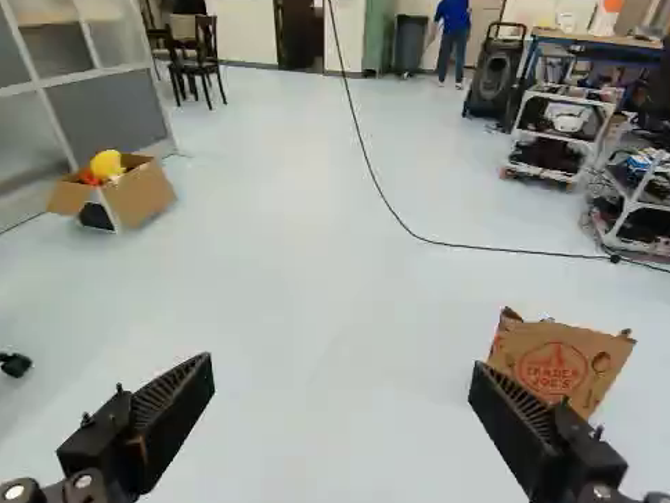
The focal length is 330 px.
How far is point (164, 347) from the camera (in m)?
1.255
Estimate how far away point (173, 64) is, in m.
3.792
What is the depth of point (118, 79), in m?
2.134
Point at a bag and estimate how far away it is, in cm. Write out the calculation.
Pixel: (564, 363)
Endpoints: (495, 331), (615, 378)
Apparent size = √((615 - 495)² + (378 - 331)²) = 129 px
Physical size ≈ 36.0 cm
Depth = focal length · physical size / apparent size = 330 · 36.0 / 129 = 92.1 cm
